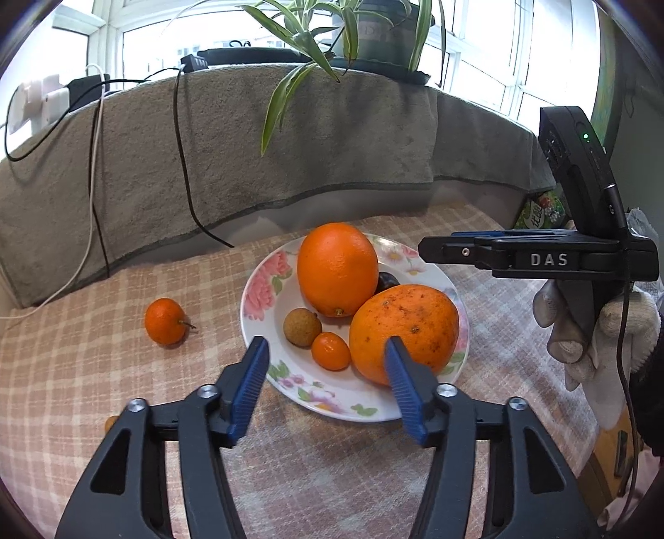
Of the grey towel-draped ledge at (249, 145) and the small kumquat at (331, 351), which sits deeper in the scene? the grey towel-draped ledge
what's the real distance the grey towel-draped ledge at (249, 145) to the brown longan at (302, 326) about 18.8 centimetres
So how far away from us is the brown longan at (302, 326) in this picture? about 17.4 centimetres
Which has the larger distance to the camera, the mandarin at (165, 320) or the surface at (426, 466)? the mandarin at (165, 320)
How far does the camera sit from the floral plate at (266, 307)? about 19.0 centimetres
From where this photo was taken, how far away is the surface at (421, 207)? about 38.3 centimetres
